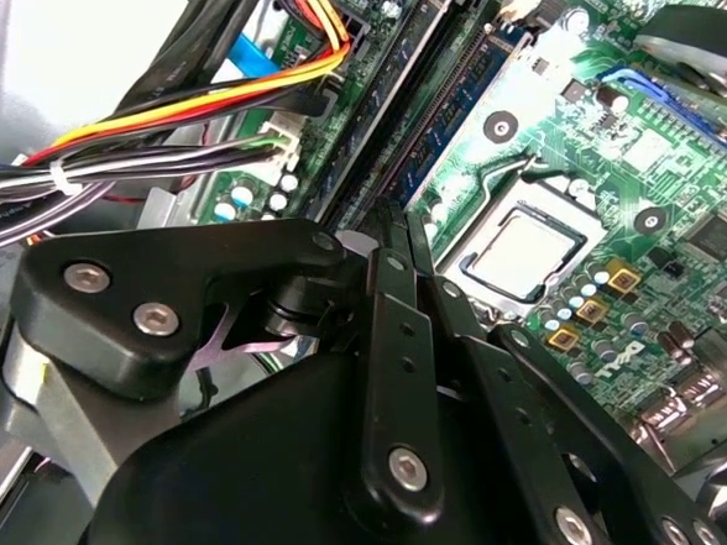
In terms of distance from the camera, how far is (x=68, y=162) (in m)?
0.120

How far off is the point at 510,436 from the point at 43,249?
79 mm

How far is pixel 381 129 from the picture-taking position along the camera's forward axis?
0.545 feet

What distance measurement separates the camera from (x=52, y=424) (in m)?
0.072

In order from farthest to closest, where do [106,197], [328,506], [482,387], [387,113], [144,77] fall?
1. [106,197]
2. [387,113]
3. [144,77]
4. [482,387]
5. [328,506]

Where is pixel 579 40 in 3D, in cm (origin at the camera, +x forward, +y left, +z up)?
(15.5, -6.9, 7.5)

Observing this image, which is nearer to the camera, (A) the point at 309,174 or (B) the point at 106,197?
(A) the point at 309,174

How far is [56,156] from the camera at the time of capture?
0.395ft

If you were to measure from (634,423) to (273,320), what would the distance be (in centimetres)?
23.1

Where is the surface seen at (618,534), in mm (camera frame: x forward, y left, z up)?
(85, -44, -45)

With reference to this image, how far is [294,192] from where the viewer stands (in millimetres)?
176

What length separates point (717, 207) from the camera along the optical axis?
190 mm

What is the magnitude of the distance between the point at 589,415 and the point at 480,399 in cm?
3.1

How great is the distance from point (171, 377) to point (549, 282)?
0.169m

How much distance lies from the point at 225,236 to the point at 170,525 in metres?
0.061

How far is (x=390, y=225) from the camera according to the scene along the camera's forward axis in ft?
0.511

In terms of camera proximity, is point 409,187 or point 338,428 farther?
point 409,187

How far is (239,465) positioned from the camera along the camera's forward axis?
62mm

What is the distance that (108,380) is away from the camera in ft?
0.228

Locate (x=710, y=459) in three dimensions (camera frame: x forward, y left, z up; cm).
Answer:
(19.6, -13.8, -7.4)

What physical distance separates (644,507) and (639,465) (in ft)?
0.040

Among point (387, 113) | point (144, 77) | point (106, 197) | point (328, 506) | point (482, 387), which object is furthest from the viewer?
point (106, 197)

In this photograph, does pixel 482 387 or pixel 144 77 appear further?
pixel 144 77
